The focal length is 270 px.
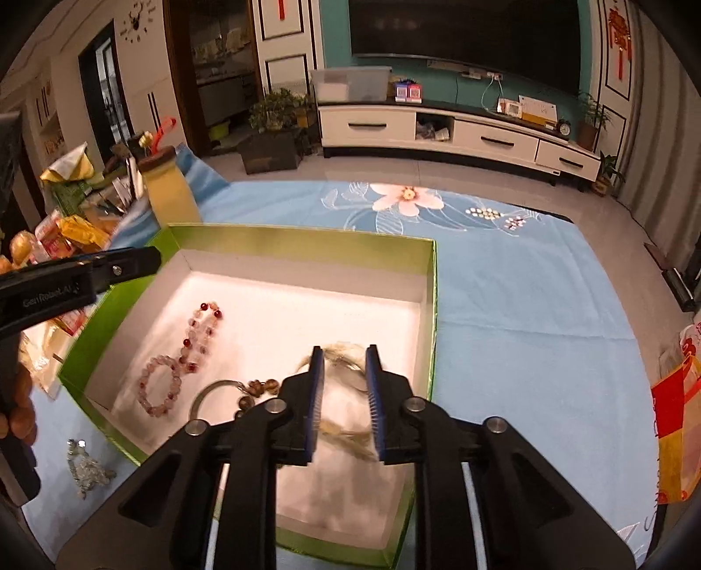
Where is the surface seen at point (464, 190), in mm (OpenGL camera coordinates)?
(650, 520, -1329)

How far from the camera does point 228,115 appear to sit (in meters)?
2.581

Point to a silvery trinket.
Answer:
(86, 472)

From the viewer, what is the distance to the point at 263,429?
2.68 inches

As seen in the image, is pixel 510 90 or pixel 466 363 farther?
pixel 510 90

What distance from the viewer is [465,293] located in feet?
0.823

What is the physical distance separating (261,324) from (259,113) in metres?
1.893

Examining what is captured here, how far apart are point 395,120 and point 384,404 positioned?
1.708 m

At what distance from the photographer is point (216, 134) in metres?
2.470

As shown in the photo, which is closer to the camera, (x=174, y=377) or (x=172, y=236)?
(x=174, y=377)

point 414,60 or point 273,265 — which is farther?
point 414,60

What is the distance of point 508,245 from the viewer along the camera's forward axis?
29.9 centimetres

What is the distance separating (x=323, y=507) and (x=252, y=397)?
99 mm

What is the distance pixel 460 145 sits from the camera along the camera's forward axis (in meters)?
1.434

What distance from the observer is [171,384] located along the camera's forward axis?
0.193 metres

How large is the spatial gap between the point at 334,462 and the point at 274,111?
1974 mm

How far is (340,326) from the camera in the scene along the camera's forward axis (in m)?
0.232

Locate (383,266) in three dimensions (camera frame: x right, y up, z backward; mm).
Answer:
(30, 15, -220)
